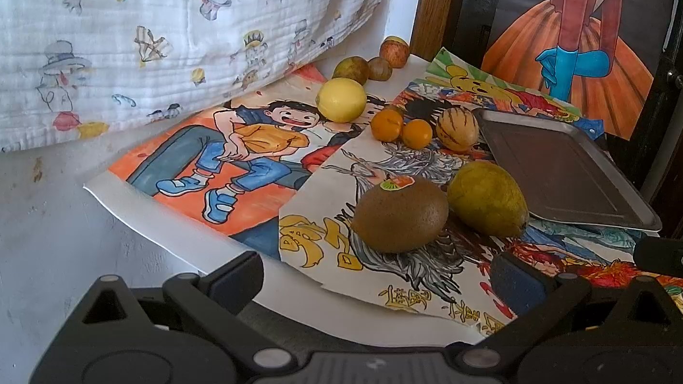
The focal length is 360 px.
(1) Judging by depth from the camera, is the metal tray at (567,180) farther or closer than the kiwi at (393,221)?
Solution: Farther.
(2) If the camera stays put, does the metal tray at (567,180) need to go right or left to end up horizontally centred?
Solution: Left.
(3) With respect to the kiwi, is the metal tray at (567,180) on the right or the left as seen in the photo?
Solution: Right.
